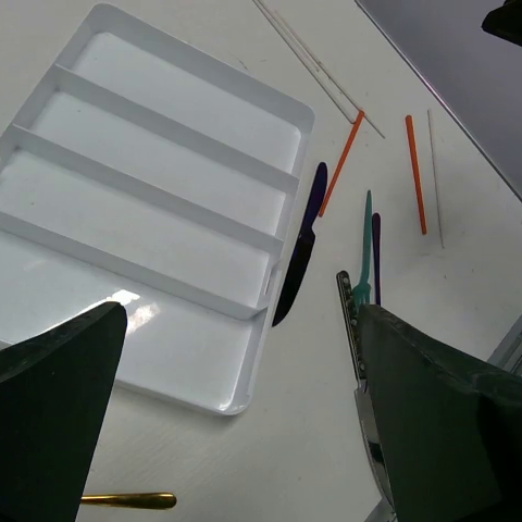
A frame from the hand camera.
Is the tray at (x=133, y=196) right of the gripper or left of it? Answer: left
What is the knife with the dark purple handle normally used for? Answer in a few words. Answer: Cutting food
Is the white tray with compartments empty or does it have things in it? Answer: The white tray is empty.
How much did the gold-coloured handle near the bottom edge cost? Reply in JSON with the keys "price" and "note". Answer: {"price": null, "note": "The price can't be told from the photo."}
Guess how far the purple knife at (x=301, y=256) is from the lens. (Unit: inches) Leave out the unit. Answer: 18.1
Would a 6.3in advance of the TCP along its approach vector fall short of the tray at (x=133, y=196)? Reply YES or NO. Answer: YES
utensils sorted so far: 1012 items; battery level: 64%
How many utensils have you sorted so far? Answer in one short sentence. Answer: I have sorted 1012 items so far.
